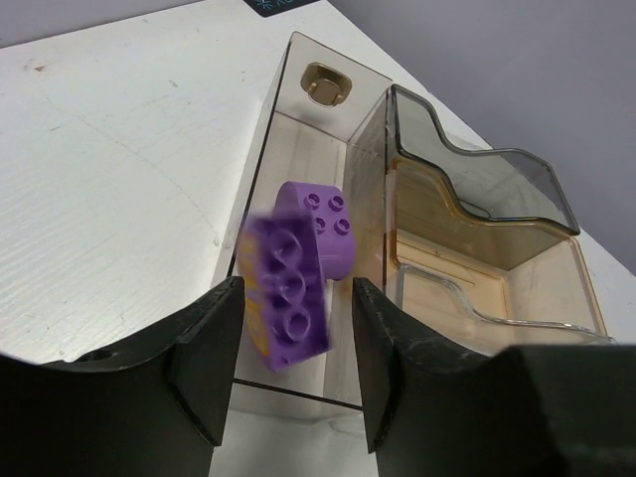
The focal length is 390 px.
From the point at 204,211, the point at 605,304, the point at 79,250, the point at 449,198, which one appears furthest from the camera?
the point at 605,304

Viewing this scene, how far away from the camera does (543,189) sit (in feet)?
1.060

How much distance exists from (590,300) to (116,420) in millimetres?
295

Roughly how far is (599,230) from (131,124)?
0.518 meters

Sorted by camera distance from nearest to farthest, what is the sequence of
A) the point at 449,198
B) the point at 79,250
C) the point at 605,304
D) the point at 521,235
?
the point at 79,250, the point at 449,198, the point at 521,235, the point at 605,304

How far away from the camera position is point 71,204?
210 millimetres

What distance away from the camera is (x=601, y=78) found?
15.48 inches

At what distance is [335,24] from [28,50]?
0.972 feet

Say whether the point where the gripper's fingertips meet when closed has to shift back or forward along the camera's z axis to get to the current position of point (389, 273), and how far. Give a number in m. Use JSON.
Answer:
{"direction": "forward", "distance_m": 0.048}

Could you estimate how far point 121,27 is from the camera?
287 mm

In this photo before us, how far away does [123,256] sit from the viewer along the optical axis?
8.21 inches

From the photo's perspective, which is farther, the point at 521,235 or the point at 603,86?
the point at 603,86

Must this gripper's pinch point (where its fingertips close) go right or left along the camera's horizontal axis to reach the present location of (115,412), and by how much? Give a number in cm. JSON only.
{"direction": "left", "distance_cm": 2.3}

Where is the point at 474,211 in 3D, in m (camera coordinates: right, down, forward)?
(0.152, -0.029, 0.360)

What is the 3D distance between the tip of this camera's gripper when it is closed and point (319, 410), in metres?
0.097

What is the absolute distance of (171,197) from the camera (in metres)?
0.238

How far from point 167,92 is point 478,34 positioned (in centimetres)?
35.1

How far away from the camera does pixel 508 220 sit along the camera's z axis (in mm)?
277

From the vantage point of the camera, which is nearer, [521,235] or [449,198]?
[449,198]

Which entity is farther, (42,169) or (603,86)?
(603,86)

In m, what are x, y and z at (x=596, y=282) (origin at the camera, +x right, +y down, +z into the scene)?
(0.290, 0.041, 0.390)

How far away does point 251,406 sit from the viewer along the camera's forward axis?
0.646 ft

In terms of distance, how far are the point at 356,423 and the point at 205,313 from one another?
15.1cm

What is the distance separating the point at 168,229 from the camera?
22.7 cm

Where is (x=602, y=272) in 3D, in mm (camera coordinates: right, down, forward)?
(306, 32, 403)

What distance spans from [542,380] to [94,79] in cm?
29.9

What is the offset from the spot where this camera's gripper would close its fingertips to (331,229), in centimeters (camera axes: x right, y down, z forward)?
(1.7, -2.4, 7.4)
